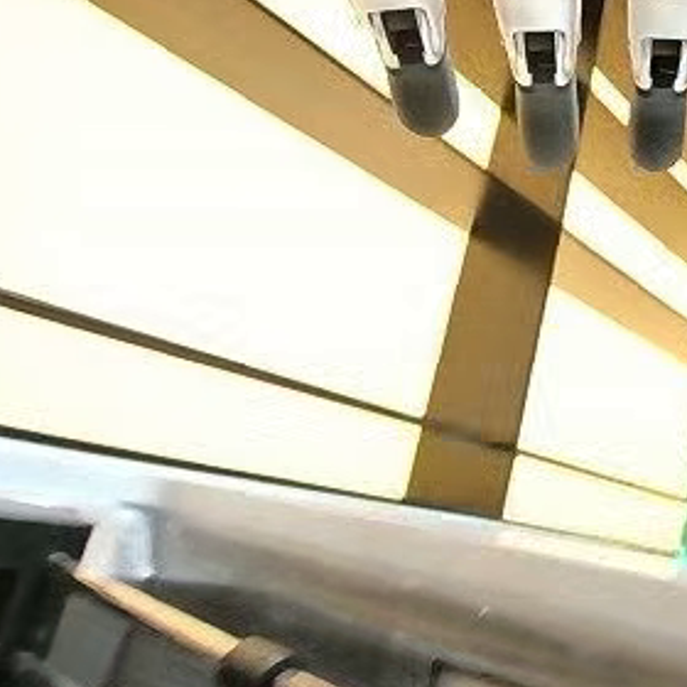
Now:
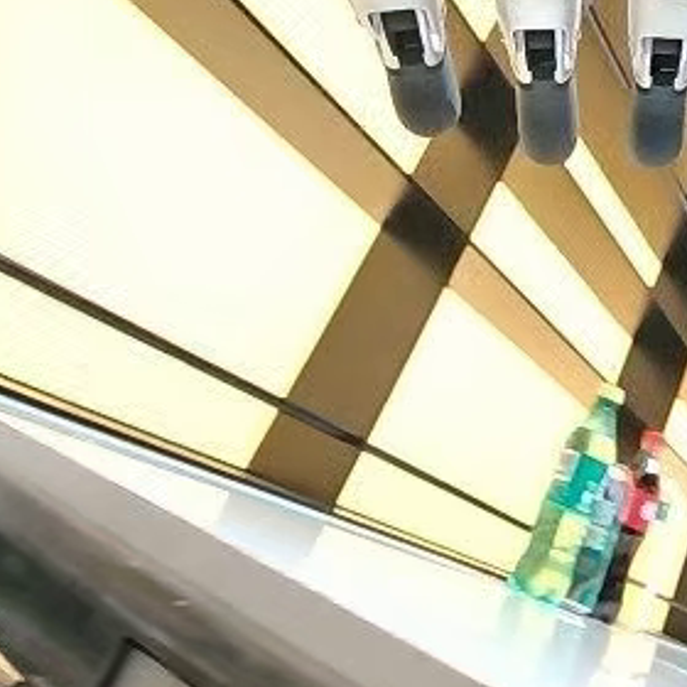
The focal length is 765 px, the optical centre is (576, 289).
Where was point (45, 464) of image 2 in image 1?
[285, 519]
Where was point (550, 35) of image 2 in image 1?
on the gripper
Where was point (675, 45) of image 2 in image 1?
on the gripper
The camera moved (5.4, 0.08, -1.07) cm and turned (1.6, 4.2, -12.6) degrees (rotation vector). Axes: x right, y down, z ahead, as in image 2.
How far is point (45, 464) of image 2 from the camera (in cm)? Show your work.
In image 1: (285, 519)
Lens distortion: small
Corrected for the turn = (285, 519) rotated by (-1.6, -4.2, 12.6) degrees = (169, 472)
Shift in x = 169 − 45 = 124 px
Pixels from centre = 169 − 576 = -407 px
Depth = (focal length × move right − pixels from centre × move ahead) ÷ shift = (765 × 5.4 − (-407) × (-1.07)) ÷ 124 = (4131 − 435.49) ÷ 124 = 3695.51 ÷ 124 = 29.8 cm
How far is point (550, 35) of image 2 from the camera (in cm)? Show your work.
In image 1: it moves with the camera, so can't triangulate
Depth by eye ≈ 16.8 cm
